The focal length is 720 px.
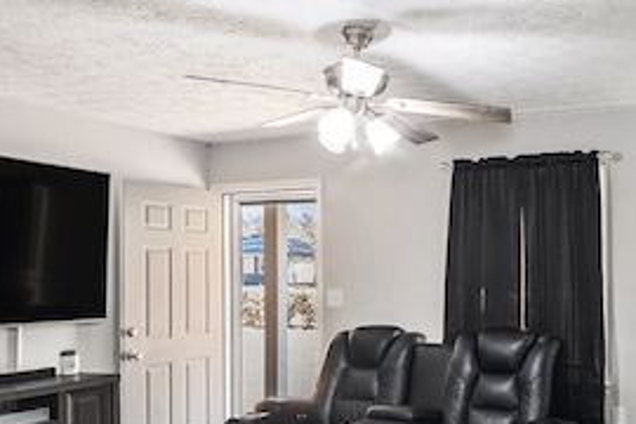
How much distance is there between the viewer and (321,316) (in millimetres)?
5567

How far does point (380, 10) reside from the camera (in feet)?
9.92

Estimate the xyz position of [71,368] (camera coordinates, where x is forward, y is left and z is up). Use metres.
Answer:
(4.91, 1.48, -1.00)

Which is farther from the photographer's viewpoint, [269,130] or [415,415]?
[269,130]

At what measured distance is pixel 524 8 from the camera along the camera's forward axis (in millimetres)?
2902

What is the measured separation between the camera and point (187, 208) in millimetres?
5872

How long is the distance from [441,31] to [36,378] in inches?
129

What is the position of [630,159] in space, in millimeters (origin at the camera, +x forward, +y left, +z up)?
(4355, -1997, 356)

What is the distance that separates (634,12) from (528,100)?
5.06 ft

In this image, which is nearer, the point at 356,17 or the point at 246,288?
the point at 356,17

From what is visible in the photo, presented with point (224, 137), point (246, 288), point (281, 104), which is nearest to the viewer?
point (281, 104)

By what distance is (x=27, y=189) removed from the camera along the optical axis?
4.77m

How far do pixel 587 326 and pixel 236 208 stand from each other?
3.18 m

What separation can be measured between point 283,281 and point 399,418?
339cm

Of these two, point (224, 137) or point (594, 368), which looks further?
point (224, 137)

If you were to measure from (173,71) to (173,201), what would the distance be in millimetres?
1740

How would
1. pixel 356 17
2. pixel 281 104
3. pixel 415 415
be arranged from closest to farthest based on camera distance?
pixel 356 17, pixel 415 415, pixel 281 104

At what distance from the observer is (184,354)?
18.9 ft

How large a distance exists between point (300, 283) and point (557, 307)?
3.33 m

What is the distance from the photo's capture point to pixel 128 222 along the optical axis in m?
5.41

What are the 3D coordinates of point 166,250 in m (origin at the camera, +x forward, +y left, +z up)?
(5.68, 1.06, -0.30)

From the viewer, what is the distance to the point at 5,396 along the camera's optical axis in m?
4.27

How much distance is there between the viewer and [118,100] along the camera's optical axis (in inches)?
192
